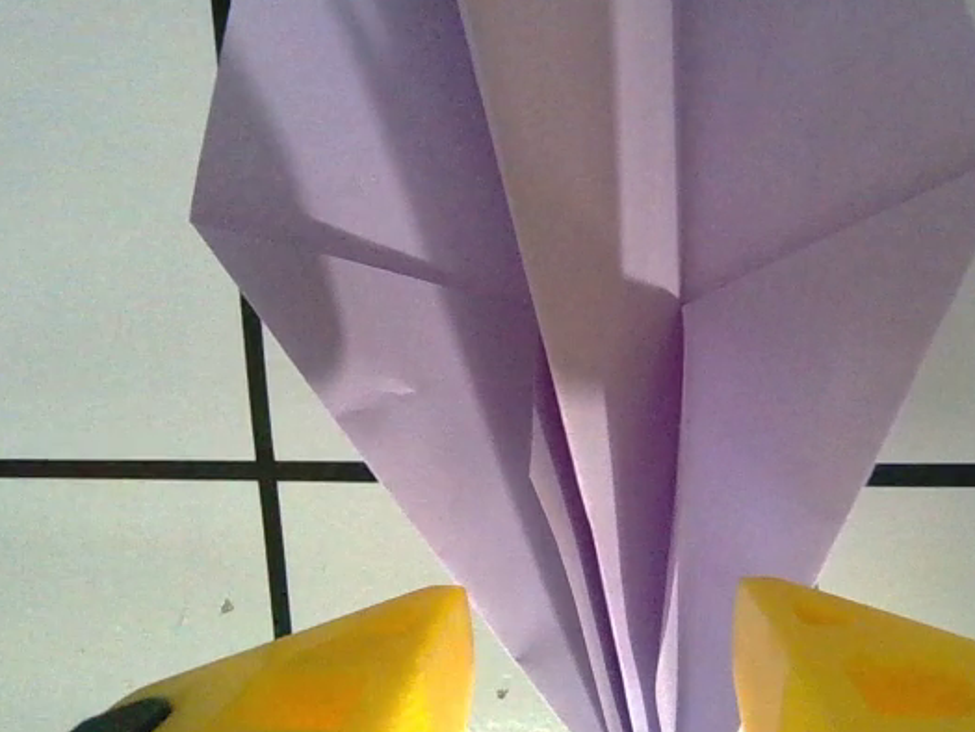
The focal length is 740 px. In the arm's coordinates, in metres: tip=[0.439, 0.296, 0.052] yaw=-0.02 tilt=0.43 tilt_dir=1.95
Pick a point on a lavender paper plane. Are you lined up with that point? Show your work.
Lavender paper plane: pixel (779, 129)
Going straight down, the gripper lands at: (617, 573)
Gap right in the picture ~ 0.024 m
Gap up in the picture ~ 0.065 m
Picture right, in the arm's axes = (cos(yaw), sin(yaw)) = (cos(-0.02), sin(-0.02)) = (1.000, -0.020)
Picture up, in the arm's axes = (-sin(yaw), cos(yaw)) = (0.020, 1.000)
Move = gap right * picture right + gap up * picture up = 0.024 * (1.000, -0.020) + 0.065 * (0.020, 1.000) = (0.025, 0.065) m
Target = tip + move = (0.439, 0.296) + (0.025, 0.065) = (0.464, 0.361) m
Length of the move = sqrt(0.025**2 + 0.065**2) = 0.070 m
Lined up (within 0.02 m)? 0.070 >= 0.02, so no
